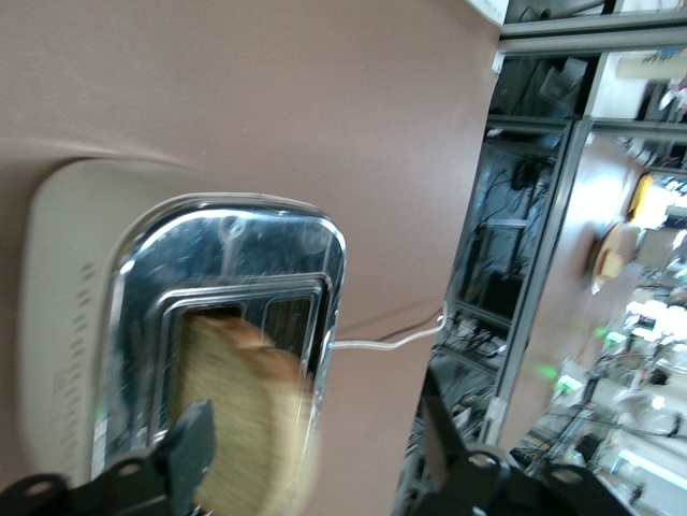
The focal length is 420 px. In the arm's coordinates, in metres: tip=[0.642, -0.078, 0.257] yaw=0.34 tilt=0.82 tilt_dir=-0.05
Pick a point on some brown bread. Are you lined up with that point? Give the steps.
Brown bread: at (247, 419)
Going straight down, the gripper lands at: (238, 351)
Gap right in the picture: about -0.007 m, ignoring height (the point only appears right of the landing spot because of the viewpoint)
Gap up in the picture: about -0.028 m
Picture right, in the arm's axes = (cos(yaw), sin(yaw)) = (cos(0.34), sin(0.34)) = (0.943, 0.333)
Picture up, in the arm's axes = (-sin(yaw), cos(yaw)) = (-0.333, 0.943)
Move = gap right * picture right + gap up * picture up = -0.007 * (0.943, 0.333) + (-0.028) * (-0.333, 0.943) = (0.003, -0.029) m
Target = tip + move = (0.642, -0.078) + (0.003, -0.029) = (0.645, -0.107) m
Length of the move = sqrt(0.003^2 + (-0.029)^2) = 0.029 m
Lined up (within 0.02 m)? 0.029 >= 0.02, so no
